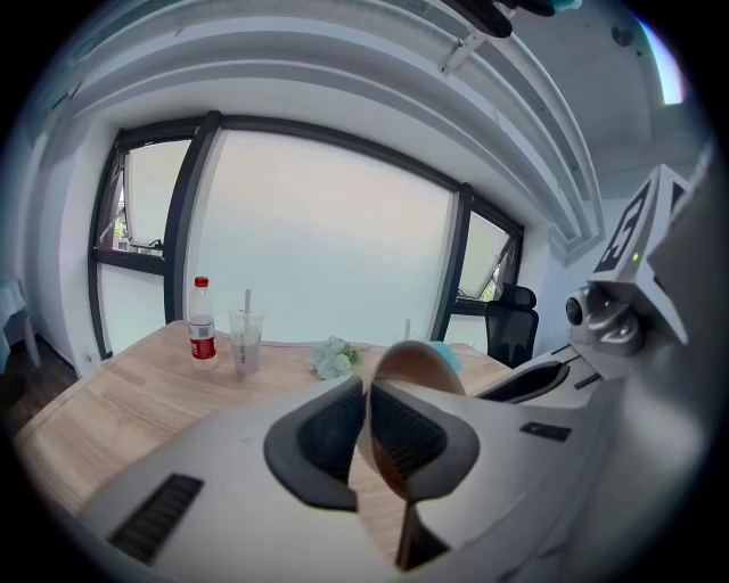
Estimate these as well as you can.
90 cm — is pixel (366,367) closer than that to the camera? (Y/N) Y
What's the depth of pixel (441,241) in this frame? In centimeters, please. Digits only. 111.1
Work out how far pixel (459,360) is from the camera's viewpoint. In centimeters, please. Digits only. 64.5
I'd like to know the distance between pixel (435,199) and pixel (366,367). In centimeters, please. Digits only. 111.7
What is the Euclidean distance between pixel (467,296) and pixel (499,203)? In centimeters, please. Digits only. 86.1
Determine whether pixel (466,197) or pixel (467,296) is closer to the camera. pixel (466,197)
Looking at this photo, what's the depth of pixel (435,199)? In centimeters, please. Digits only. 104.5
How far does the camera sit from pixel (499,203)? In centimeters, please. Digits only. 107.9
